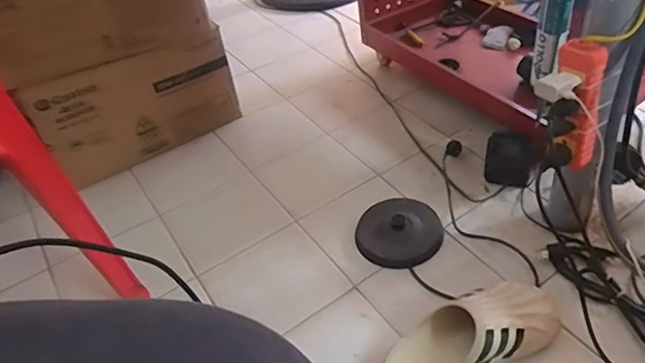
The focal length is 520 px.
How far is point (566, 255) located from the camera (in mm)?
817

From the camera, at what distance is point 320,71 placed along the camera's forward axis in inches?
55.38

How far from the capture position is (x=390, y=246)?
2.989 feet

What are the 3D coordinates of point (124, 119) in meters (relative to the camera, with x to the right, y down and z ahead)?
(-0.388, -0.126, 1.095)

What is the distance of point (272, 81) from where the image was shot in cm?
139.9

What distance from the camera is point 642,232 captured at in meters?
0.87

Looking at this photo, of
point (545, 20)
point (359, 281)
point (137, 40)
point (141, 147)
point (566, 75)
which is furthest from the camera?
point (141, 147)

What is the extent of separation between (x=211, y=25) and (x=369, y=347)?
28.06 inches

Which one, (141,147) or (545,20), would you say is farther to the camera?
(141,147)

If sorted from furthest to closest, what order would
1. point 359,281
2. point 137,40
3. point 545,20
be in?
1. point 137,40
2. point 359,281
3. point 545,20

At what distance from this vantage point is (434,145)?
1.11 metres

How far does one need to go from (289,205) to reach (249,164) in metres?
0.15

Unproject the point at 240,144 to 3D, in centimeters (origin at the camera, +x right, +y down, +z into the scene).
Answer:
(-17.8, -8.4, 119.5)

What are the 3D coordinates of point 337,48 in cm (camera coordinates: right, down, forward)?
(4.6, -38.6, 149.3)

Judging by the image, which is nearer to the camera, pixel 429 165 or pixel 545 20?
pixel 545 20

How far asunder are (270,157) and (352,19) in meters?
0.70

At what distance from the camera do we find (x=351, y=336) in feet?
2.67

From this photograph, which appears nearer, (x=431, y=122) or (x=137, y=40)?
(x=137, y=40)

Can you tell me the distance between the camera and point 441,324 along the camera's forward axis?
0.73 m

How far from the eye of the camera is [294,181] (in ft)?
3.59

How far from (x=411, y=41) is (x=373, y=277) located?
702mm

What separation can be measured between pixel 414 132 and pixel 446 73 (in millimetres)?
178

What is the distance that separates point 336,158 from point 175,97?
363 mm
